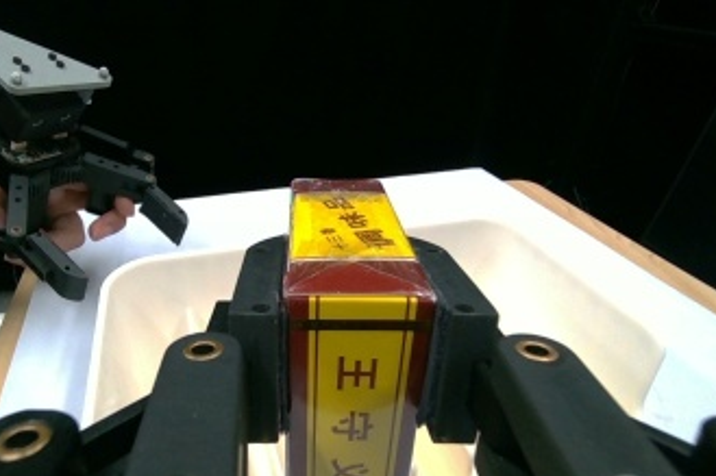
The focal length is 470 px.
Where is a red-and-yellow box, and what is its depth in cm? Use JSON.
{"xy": [358, 294], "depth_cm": 7.8}
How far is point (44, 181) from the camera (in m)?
0.283
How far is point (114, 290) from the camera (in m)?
0.231
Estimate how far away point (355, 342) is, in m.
0.081
